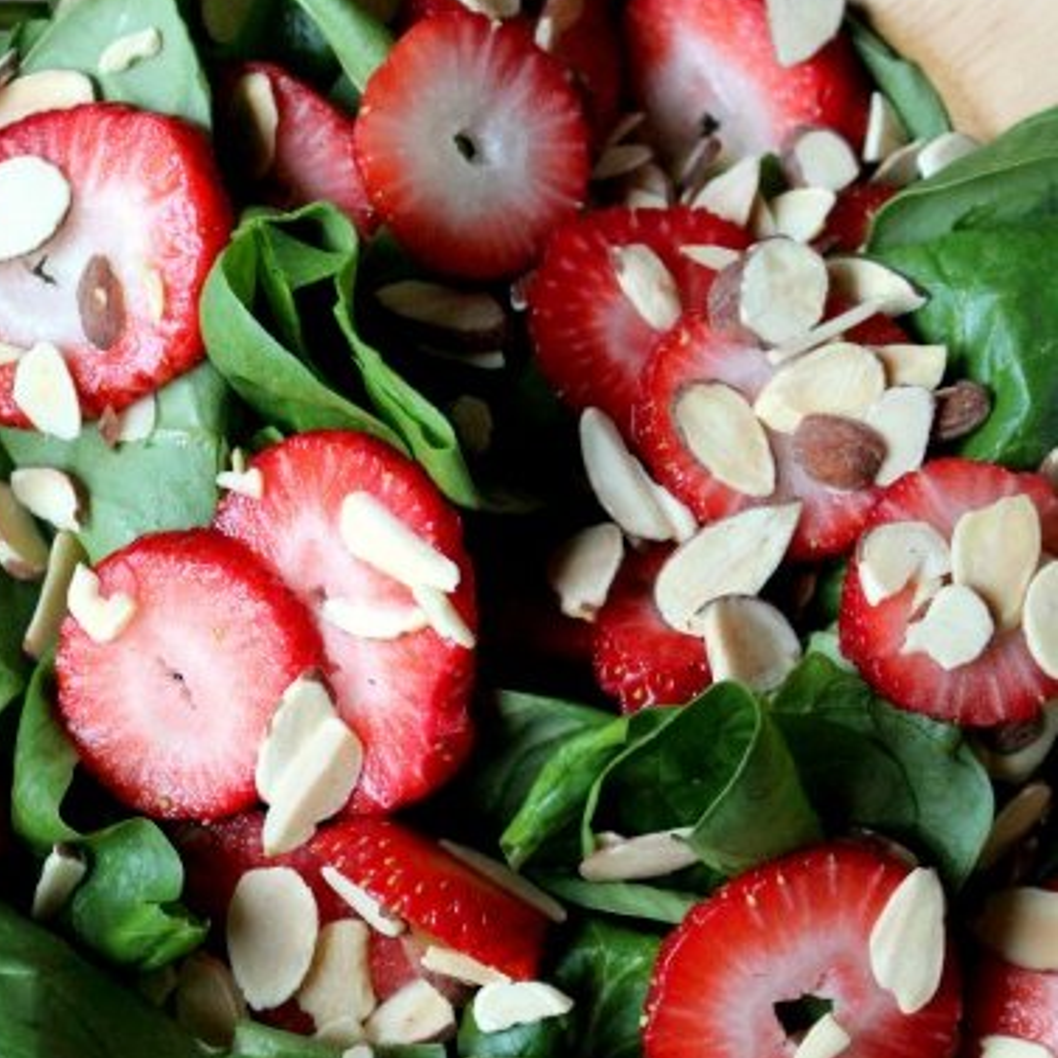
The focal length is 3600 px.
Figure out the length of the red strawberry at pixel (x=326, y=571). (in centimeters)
around 4.1 centimeters
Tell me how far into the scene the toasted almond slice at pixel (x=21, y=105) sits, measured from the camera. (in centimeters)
around 41.2 centimeters
